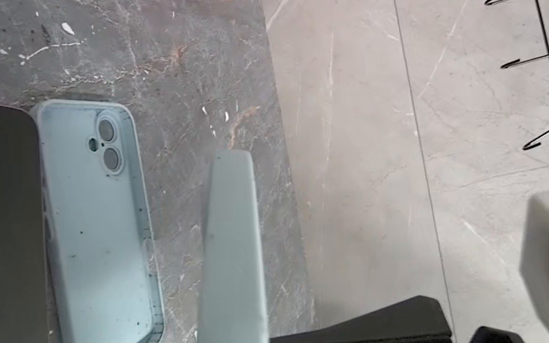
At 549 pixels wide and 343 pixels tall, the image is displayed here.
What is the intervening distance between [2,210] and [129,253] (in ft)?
0.306

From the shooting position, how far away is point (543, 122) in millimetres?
549

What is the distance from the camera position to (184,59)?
1.195ft

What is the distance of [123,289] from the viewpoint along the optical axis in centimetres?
24.8

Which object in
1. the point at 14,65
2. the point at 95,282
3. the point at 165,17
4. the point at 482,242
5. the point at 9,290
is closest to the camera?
the point at 9,290

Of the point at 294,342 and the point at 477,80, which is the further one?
the point at 477,80

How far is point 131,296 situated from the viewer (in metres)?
0.254

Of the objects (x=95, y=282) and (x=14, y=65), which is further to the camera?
(x=95, y=282)

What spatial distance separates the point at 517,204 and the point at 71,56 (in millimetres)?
558

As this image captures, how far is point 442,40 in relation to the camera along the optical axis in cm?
58.0

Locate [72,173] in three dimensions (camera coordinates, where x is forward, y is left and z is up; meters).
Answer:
(0.223, 0.117, -0.001)

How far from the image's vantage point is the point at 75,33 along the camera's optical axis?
0.243 metres

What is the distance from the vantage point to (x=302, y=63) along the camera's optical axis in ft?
2.113

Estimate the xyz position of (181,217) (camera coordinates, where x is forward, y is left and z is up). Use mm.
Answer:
(323, 77, -34)

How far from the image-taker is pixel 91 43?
25.5 cm

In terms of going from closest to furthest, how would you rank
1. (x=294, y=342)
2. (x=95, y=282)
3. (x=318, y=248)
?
(x=294, y=342) < (x=95, y=282) < (x=318, y=248)

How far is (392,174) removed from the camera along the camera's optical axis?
0.614 metres

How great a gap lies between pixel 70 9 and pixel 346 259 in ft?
1.690

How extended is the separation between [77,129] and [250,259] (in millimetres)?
198

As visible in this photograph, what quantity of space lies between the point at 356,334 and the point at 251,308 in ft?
0.330

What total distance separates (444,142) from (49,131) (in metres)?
0.519

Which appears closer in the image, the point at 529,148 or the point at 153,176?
the point at 153,176

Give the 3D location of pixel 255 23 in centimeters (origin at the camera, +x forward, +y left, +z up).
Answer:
(55.7, 2.9, 19.1)
